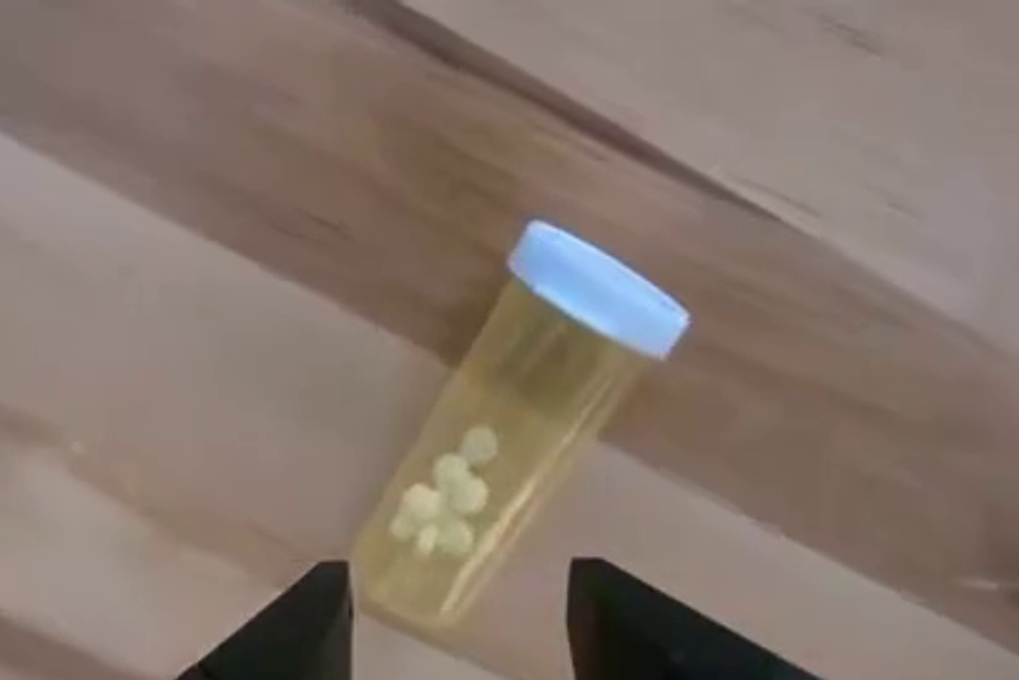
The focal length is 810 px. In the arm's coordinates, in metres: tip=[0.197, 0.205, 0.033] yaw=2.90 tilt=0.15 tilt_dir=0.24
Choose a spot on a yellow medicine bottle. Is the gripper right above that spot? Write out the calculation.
Yellow medicine bottle: pixel (518, 427)
Spot straight below the gripper: (481, 466)
Error right in the image ≈ 0.006 m
Error up in the image ≈ 0.008 m
Image right, in the arm's axes = (cos(yaw), sin(yaw)) = (cos(2.90), sin(2.90)) = (-0.971, 0.239)
Image up, in the arm's axes = (-sin(yaw), cos(yaw)) = (-0.239, -0.971)
Move = error right × image right + error up × image up = 0.006 × (-0.971, 0.239) + 0.008 × (-0.239, -0.971) = (-0.008, -0.006) m
New position = tip + move = (0.197, 0.205) + (-0.008, -0.006) = (0.189, 0.199) m
Distance to move = √((-0.008)² + (-0.006)²) = 0.010 m
Lined up (within 0.02 m)? 0.010 < 0.02, so yes
